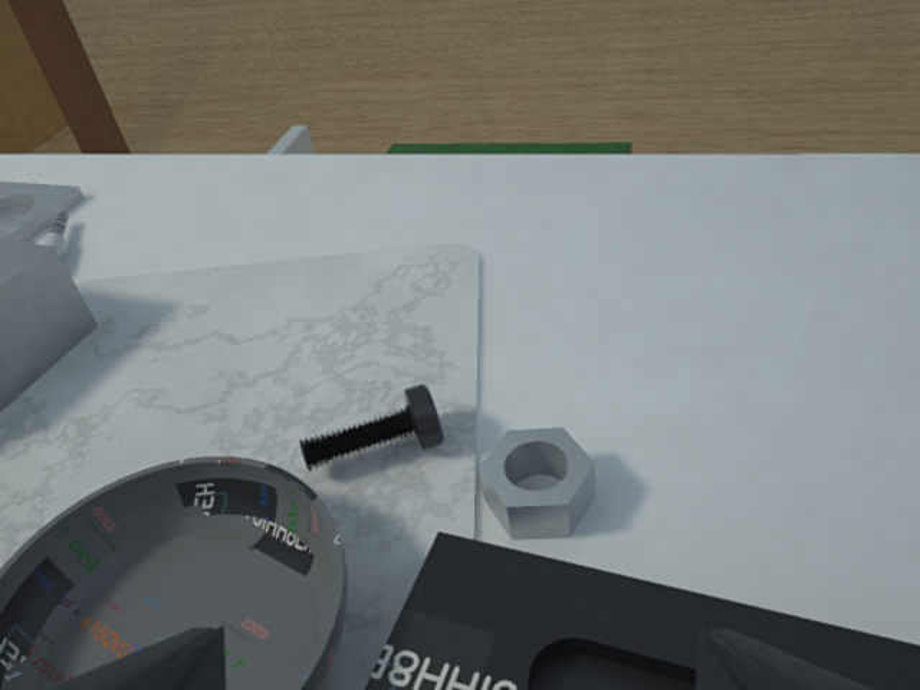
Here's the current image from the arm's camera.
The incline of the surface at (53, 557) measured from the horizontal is 76°.
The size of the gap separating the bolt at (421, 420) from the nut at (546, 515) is 22 millimeters.
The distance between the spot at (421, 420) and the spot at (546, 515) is 55 millimeters.
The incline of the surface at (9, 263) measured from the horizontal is 0°.
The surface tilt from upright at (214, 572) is 90°.
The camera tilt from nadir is 51°.
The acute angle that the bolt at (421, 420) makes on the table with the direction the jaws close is 18°.
